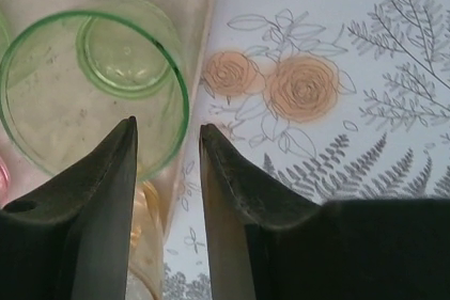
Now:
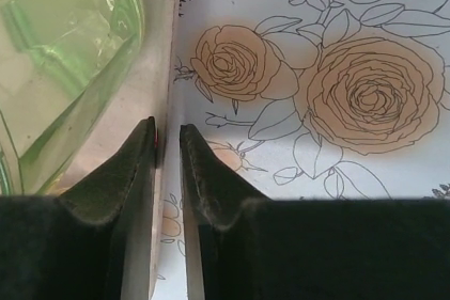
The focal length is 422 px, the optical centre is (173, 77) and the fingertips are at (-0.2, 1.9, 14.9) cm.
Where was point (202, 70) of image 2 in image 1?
[210, 79]
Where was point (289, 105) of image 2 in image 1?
[260, 96]
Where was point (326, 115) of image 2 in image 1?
[280, 101]
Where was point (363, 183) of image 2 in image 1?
[300, 139]
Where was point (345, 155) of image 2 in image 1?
[290, 124]
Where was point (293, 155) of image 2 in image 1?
[261, 127]
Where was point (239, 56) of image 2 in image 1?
[233, 69]
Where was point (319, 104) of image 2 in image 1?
[276, 95]
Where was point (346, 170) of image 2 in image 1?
[291, 133]
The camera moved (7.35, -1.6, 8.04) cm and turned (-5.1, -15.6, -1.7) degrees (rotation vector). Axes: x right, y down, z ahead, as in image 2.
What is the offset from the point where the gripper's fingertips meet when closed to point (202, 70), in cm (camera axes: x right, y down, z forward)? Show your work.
In image 1: (210, 79)
Lens distortion: small
Corrected for the turn = (210, 79) rotated by (5.1, 15.6, 1.7) degrees = (333, 43)
Disparity in x = 333 - 202 = 131 px
Pixels from centre = 333 - 173 = 160 px
Depth = (focal length · move right - pixels from centre · move ahead) / disparity = (422 · 7.35 - 160 · 8.04) / 131 = (3101.7 - 1286.4) / 131 = 1815.3 / 131 = 13.9 cm
Right of the camera = (x - centre x) · depth / focal length = (202 - 173) · 13.9 / 422 = 1.0 cm
Down from the camera = (y - centre y) · depth / focal length = (70 - 77) · 13.9 / 422 = -0.2 cm
Offset = (right, down, depth) - fingertips = (1.0, -0.2, 13.9) - (-0.2, 1.9, 14.9) = (1.2, -2.1, -1.0) cm
Would closing now pinch that exact spot? no
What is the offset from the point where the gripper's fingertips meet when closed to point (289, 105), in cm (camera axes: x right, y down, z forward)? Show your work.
In image 1: (260, 96)
Lens distortion: small
Corrected for the turn = (260, 96) rotated by (5.1, 15.6, 1.7) degrees = (390, 63)
Disparity in x = 390 - 289 = 101 px
Pixels from centre = 390 - 173 = 217 px
Depth = (focal length · move right - pixels from centre · move ahead) / disparity = (422 · 7.35 - 217 · 8.04) / 101 = (3101.7 - 1744.68) / 101 = 1357.02 / 101 = 13.4 cm
Right of the camera = (x - centre x) · depth / focal length = (289 - 173) · 13.4 / 422 = 3.7 cm
Down from the camera = (y - centre y) · depth / focal length = (105 - 77) · 13.4 / 422 = 0.9 cm
Offset = (right, down, depth) - fingertips = (3.7, 0.9, 13.4) - (-0.2, 1.9, 14.9) = (3.9, -1.0, -1.5) cm
Would closing now pinch that exact spot? maybe
